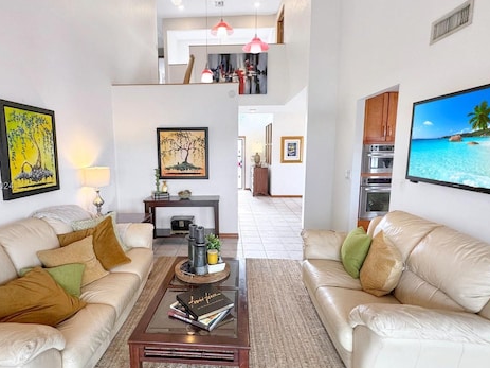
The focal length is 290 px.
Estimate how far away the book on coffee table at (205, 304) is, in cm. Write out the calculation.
Edge pixels: (176, 296), (233, 303)
True size: about 36.8 cm
Size in pixels = sqrt((233 - 176)^2 + (303 - 296)^2) = 57 px
Distance = focal length * true size / size in pixels = 290 * 36.8 / 57 = 187.2 cm
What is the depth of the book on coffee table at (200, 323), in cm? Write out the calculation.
Edge pixels: (168, 310), (230, 314)
True size: about 37.8 cm
Size in pixels = sqrt((230 - 168)^2 + (314 - 310)^2) = 62 px
Distance = focal length * true size / size in pixels = 290 * 37.8 / 62 = 176.8 cm
